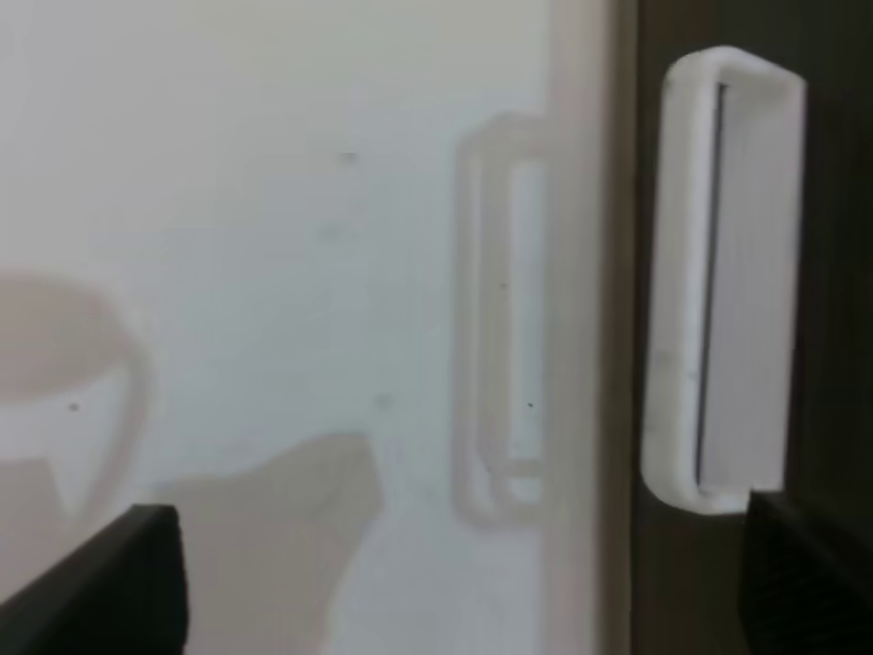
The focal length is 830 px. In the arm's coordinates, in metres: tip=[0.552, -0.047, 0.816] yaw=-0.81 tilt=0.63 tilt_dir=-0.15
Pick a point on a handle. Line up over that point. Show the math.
Handle: at (707, 78)
Going straight down, the gripper lands at: (248, 447)
Gap right in the image: about 0.081 m
Gap up in the image: about 0.083 m
Image right, in the arm's axes = (cos(yaw), sin(yaw)) = (cos(-0.81), sin(-0.81)) = (0.689, -0.724)
Image up, in the arm's axes = (-sin(yaw), cos(yaw)) = (0.724, 0.689)
Move = gap right * image right + gap up * image up = 0.081 * (0.689, -0.724) + 0.083 * (0.724, 0.689) = (0.116, -0.001) m
Goal = tip + move = (0.552, -0.047) + (0.116, -0.001) = (0.668, -0.048) m
Distance to move = sqrt(0.116^2 + (-0.001)^2) = 0.116 m
Lined up before moving (within 0.02 m)? 0.116 >= 0.02, so no
